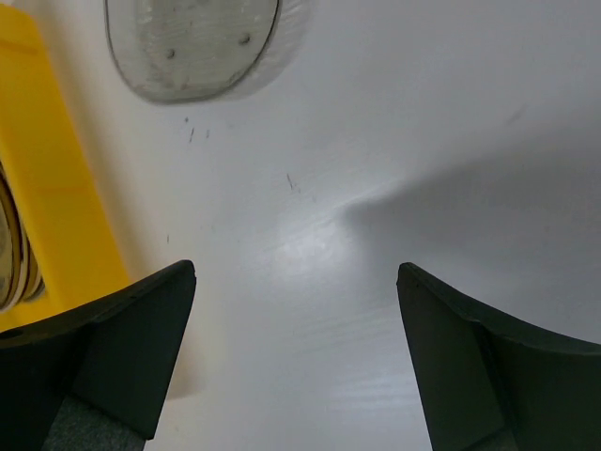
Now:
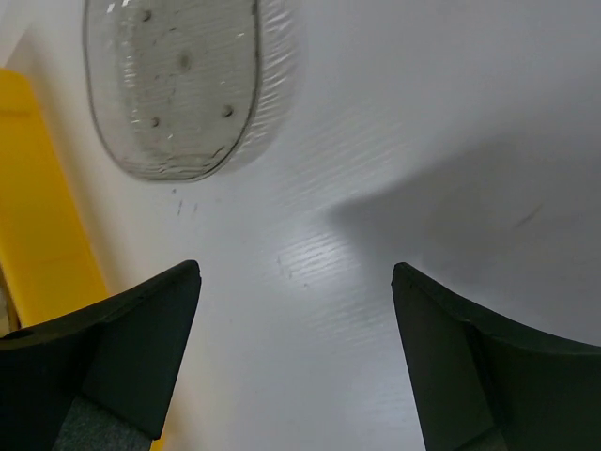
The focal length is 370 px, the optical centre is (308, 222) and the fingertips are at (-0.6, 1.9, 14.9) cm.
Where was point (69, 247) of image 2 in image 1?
[74, 180]
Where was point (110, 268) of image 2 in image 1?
[112, 199]
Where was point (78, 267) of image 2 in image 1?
[81, 198]
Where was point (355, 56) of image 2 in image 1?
out of view
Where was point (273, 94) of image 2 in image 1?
[290, 20]
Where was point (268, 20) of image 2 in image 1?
out of view
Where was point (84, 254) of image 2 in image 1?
[87, 187]
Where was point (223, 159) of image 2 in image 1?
[236, 81]
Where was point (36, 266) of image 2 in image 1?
[43, 192]
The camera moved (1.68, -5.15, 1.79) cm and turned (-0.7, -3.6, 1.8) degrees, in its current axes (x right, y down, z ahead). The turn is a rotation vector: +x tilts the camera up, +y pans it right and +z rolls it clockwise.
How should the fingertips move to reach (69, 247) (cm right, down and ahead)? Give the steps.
Same point in image 1: (74, 180)
Lens distortion: small
With the camera's turn undone = (74, 180) rotated by (0.7, 3.6, -1.8) degrees = (104, 184)
Disparity in y = 184 - 247 = -63 px
Pixels from centre = 184 - 222 = -38 px
Depth = (focal length * move down - pixels from centre * move ahead) / disparity = (370 * (-5.15) - (-38) * 1.79) / (-63) = (-1905.5 - (-68.02)) / (-63) = -1837.48 / (-63) = 29.2 cm
Right of the camera ~ -19.1 cm
Down from the camera ~ 2.0 cm
Offset = (right, down, depth) - fingertips = (-19.1, 2.0, 29.2) - (-0.6, 1.9, 14.9) = (-18.5, 0.1, 14.3) cm
Between the fingers? no
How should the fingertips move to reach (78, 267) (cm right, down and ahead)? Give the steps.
Same point in image 1: (81, 198)
Lens distortion: small
With the camera's turn undone = (81, 198) rotated by (0.7, 3.6, -1.8) degrees = (111, 201)
Disparity in y = 201 - 267 = -66 px
Pixels from centre = 201 - 222 = -21 px
Depth = (focal length * move down - pixels from centre * move ahead) / disparity = (370 * (-5.15) - (-21) * 1.79) / (-66) = (-1905.5 - (-37.59)) / (-66) = -1867.91 / (-66) = 28.3 cm
Right of the camera ~ -17.9 cm
Down from the camera ~ 3.4 cm
Offset = (right, down, depth) - fingertips = (-17.9, 3.4, 28.3) - (-0.6, 1.9, 14.9) = (-17.3, 1.5, 13.4) cm
Between the fingers? no
